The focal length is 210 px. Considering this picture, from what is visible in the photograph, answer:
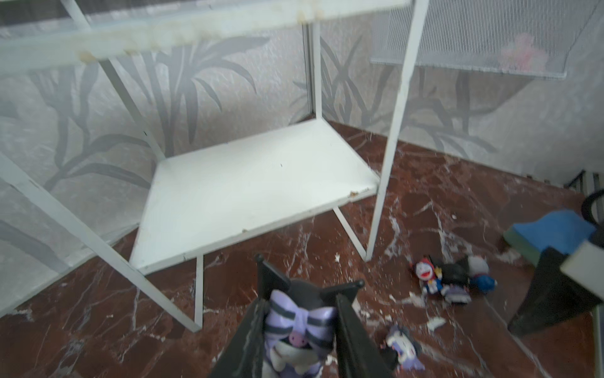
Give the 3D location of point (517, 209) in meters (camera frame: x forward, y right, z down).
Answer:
(0.408, 0.419, 0.037)

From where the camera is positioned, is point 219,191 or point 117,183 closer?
point 219,191

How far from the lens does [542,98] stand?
0.441 metres

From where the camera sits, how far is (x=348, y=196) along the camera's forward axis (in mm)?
252

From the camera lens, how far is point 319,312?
8.9 cm

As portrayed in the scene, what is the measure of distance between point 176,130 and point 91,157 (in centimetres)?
16.3

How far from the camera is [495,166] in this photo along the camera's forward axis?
1.825 ft

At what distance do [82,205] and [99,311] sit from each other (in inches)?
8.08

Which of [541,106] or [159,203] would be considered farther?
[541,106]

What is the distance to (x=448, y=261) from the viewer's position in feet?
1.153

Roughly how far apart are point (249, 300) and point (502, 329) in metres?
0.354

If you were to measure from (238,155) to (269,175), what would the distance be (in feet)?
0.257

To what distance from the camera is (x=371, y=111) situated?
710mm

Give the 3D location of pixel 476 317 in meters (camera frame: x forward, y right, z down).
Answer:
(0.292, 0.242, 0.167)

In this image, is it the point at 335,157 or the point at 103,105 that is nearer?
the point at 335,157

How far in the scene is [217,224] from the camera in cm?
24.0

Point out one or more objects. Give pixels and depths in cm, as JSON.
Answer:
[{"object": "purple pointed-ear figurine", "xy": [297, 340], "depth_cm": 8.7}]

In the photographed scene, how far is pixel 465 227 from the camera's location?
1.287ft
